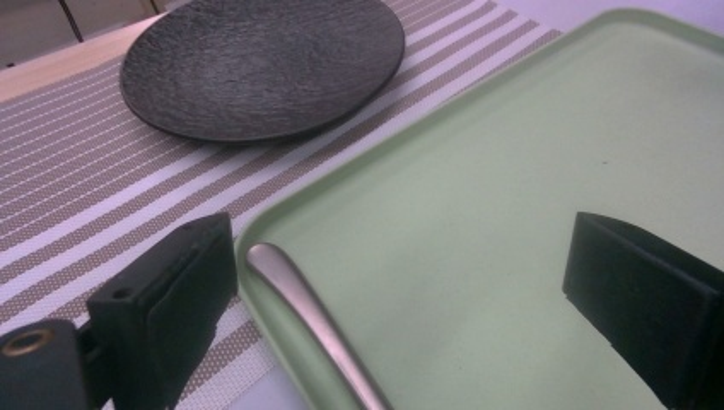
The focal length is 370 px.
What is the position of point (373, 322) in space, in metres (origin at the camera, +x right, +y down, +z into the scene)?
(0.005, 0.055, 0.174)

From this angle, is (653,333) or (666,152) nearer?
(653,333)

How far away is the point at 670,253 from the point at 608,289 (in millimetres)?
14

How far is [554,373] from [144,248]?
21.3 cm

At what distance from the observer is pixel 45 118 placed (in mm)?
270

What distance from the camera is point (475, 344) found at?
16.7cm

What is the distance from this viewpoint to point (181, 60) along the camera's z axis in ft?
0.92

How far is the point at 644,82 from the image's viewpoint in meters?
0.27

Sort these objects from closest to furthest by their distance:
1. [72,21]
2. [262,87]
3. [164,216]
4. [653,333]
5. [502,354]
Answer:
[653,333]
[502,354]
[164,216]
[262,87]
[72,21]

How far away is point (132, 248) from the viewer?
0.20 metres

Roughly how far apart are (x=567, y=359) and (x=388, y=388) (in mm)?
80

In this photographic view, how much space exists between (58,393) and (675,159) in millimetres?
295

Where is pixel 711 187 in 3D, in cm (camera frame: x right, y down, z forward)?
(20.1, -1.1, 21.2)

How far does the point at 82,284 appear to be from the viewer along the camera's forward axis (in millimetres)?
192

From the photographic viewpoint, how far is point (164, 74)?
268mm

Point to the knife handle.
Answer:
(299, 311)

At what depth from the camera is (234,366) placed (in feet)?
0.55
